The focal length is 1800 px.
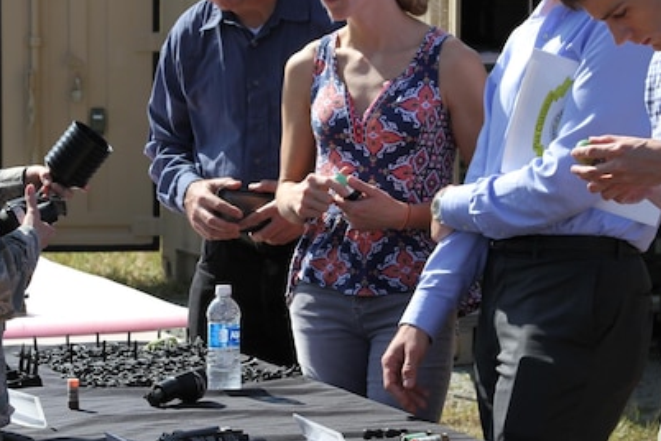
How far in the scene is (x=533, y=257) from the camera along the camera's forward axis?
12.5 ft

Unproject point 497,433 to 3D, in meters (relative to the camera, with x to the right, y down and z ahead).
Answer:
(0.35, 0.45, 3.84)

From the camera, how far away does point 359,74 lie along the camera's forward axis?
4.29m

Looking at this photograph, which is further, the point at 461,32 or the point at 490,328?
the point at 461,32

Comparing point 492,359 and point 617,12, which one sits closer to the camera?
point 617,12

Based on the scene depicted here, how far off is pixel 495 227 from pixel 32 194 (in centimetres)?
99

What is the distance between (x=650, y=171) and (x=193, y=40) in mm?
2044

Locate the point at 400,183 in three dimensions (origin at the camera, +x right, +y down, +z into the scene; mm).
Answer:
(163, -86, 4216)

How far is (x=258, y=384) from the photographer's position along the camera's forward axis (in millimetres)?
4151

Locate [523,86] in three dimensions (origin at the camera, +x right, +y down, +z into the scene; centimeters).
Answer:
(40, -28, 377)

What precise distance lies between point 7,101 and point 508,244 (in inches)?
244

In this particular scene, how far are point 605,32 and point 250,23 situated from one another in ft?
4.63

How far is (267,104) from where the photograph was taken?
4.83 metres

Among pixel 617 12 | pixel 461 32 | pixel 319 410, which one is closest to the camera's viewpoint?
pixel 617 12

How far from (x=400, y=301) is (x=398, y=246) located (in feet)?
0.44

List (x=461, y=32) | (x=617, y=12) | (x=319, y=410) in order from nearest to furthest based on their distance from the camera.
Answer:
(x=617, y=12), (x=319, y=410), (x=461, y=32)

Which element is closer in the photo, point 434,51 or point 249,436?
point 249,436

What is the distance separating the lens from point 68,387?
406 centimetres

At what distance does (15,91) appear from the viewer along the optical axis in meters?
9.66

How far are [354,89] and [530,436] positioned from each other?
0.98m

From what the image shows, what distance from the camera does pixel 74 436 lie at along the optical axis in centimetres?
370

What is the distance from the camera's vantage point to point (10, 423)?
3.82 m

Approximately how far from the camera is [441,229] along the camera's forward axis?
3988 millimetres
